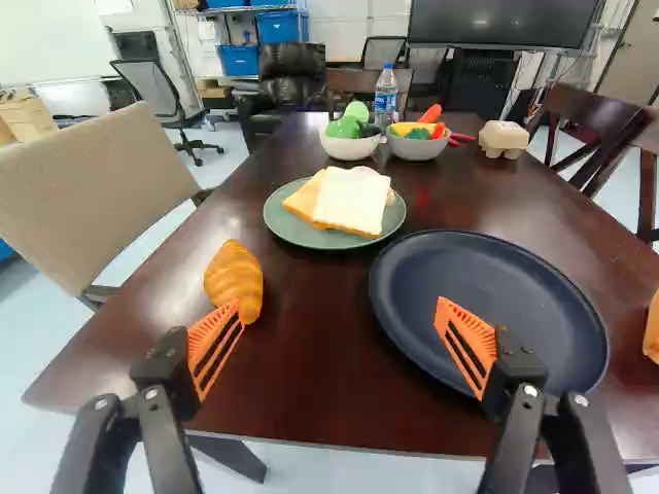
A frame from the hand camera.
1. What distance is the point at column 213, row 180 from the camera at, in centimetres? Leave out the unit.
235.8
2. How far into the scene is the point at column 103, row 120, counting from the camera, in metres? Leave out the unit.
0.501
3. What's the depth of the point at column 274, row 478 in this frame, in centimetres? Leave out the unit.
71.6
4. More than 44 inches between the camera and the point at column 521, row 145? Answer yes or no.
No.
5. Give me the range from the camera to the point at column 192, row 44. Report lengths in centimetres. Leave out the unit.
264.1
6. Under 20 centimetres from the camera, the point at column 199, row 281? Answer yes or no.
No.
